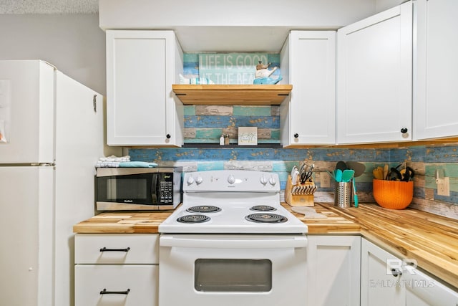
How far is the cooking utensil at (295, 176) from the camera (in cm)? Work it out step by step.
Edges: (296, 166), (293, 184)
Real size ≈ 14.6 cm
Size in pixels = √((296 - 293)² + (184 - 166)²) = 18 px
Focal length ≈ 240 px
Depth = focal length × real size / size in pixels = 240 × 14.6 / 18 = 194.7 cm
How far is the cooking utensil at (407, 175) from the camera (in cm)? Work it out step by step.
Edges: (407, 166), (407, 182)
Real size ≈ 11.6 cm
Size in pixels = 182 - 166 = 16 px
Depth = focal length × real size / size in pixels = 240 × 11.6 / 16 = 174.0 cm
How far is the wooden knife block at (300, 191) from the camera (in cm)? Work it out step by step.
Edges: (290, 175), (290, 206)
Real size ≈ 23.3 cm
Size in pixels = 206 - 175 = 31 px
Depth = focal length × real size / size in pixels = 240 × 23.3 / 31 = 180.4 cm
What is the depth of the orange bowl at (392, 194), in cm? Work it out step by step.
Edges: (372, 193), (413, 193)
Real size ≈ 30.0 cm
Size in pixels = 413 - 372 = 41 px
Depth = focal length × real size / size in pixels = 240 × 30.0 / 41 = 175.6 cm
